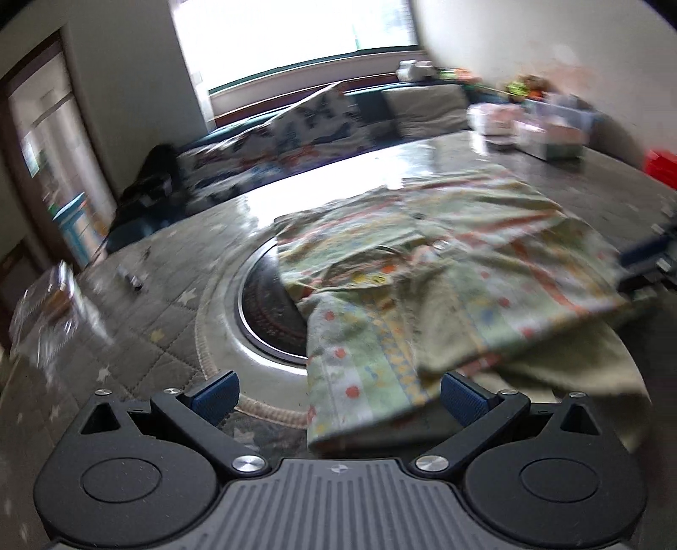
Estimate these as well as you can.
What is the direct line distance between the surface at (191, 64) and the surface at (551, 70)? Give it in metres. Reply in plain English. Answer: It's about 2.326 metres.
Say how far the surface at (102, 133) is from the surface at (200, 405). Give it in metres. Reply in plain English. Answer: Somewhere around 2.291 metres.
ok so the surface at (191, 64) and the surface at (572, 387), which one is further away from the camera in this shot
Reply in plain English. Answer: The surface at (191, 64) is deeper.
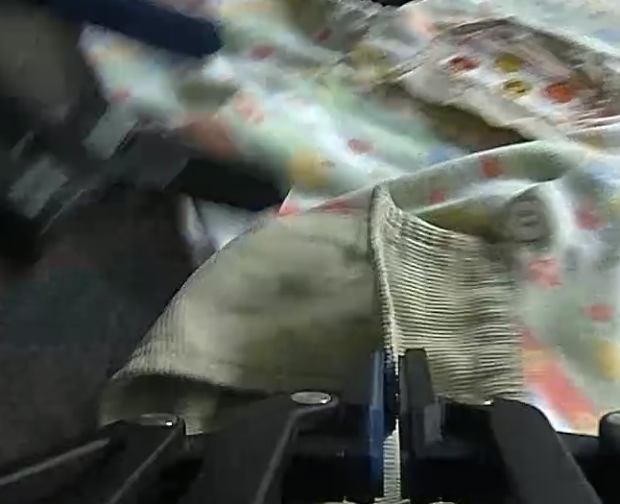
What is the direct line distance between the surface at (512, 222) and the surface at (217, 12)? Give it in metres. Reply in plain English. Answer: It's about 0.205 metres.
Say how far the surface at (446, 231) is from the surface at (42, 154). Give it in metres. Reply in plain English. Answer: Somewhere around 0.122 metres.
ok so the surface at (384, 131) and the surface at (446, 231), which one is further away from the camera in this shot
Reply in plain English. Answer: The surface at (384, 131) is deeper.
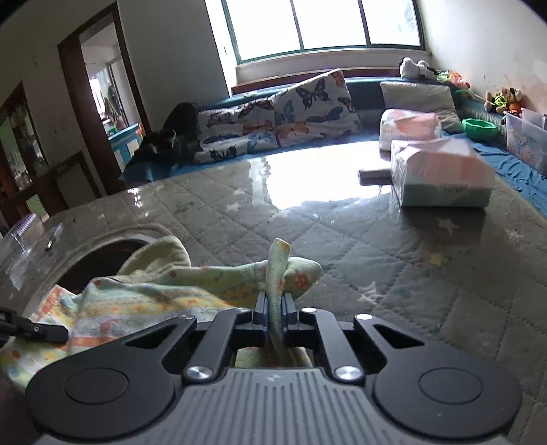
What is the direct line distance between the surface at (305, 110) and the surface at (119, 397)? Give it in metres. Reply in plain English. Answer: It's about 1.816 metres.
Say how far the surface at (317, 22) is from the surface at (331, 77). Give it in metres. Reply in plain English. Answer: Somewhere around 1.142 metres.
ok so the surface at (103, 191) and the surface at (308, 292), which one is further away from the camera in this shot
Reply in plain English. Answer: The surface at (103, 191) is deeper.
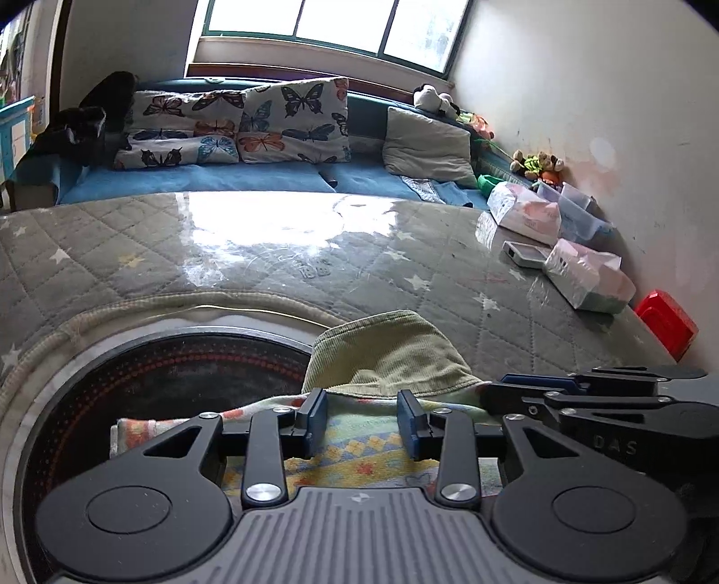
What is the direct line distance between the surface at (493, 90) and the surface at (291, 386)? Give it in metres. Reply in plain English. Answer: It's about 2.692 metres.
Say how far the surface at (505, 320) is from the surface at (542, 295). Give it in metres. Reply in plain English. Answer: Somewhere around 0.106 metres.
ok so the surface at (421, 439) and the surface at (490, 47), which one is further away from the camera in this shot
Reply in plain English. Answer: The surface at (490, 47) is deeper.
